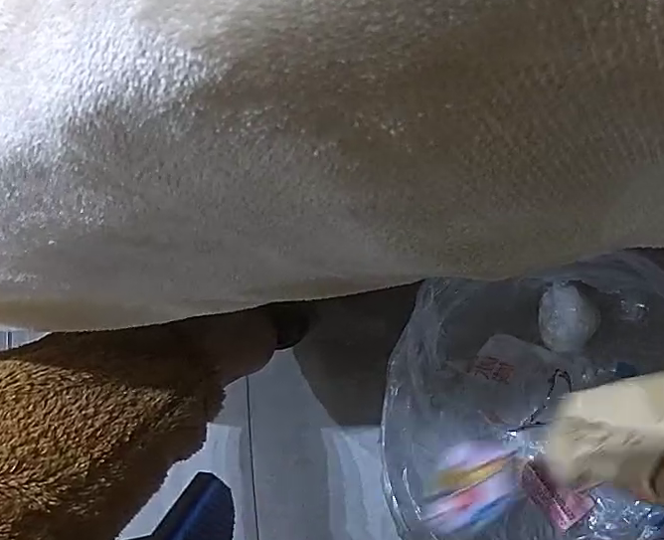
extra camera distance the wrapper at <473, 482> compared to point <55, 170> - 313 mm
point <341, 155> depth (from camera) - 109 mm
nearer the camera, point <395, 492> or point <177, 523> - point <177, 523>
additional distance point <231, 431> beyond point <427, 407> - 283 mm
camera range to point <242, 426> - 691 mm
